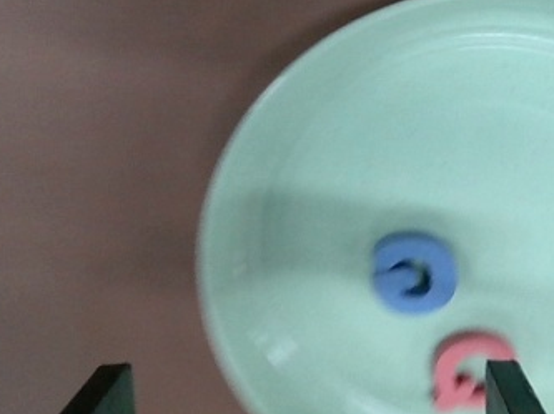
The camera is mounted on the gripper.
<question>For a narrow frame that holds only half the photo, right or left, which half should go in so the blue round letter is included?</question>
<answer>right</answer>
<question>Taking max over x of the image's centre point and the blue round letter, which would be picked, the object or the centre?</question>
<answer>the object</answer>
